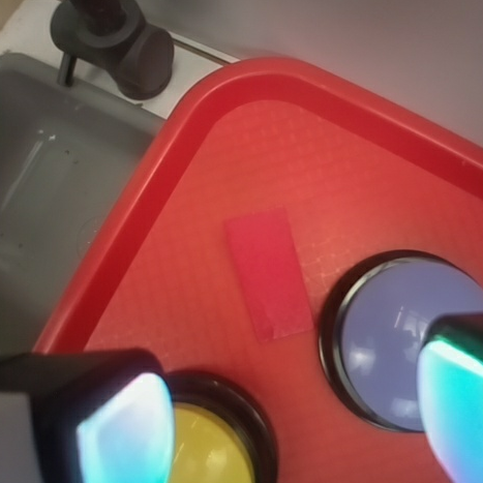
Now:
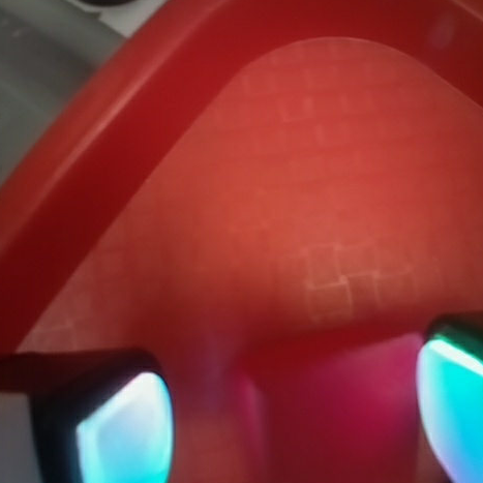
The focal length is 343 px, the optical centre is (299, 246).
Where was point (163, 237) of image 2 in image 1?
[192, 205]
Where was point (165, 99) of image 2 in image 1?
[187, 146]
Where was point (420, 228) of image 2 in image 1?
[307, 186]
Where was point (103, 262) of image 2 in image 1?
[167, 220]
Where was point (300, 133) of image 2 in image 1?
[248, 152]
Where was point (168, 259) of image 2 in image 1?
[195, 215]
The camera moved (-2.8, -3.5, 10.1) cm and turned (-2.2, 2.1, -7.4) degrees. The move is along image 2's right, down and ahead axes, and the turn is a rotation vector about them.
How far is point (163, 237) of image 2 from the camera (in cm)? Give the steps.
In image 1: (192, 205)
Lens distortion: small
Corrected for the turn = (192, 205) rotated by (2.2, -2.1, 7.4) degrees = (185, 176)
Disparity in y = 176 − 237 = -61 px
Pixels from centre = 176 − 246 = -70 px
Depth = (focal length × move down − pixels from centre × move ahead) / disparity = (343 × (-3.5) − (-70) × 10.1) / (-61) = (-1200.5 − (-707)) / (-61) = -493.5 / (-61) = 8.1 cm
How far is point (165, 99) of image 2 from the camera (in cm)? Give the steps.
In image 1: (187, 146)
Lens distortion: small
Corrected for the turn = (187, 146) rotated by (2.2, -2.1, 7.4) degrees = (187, 115)
Disparity in x = 187 − 165 = 22 px
Pixels from centre = 187 − 299 = -112 px
Depth = (focal length × move right − pixels from centre × move ahead) / disparity = (343 × (-2.8) − (-112) × 10.1) / 22 = (-960.4 − (-1131.2)) / 22 = 170.8 / 22 = 7.8 cm
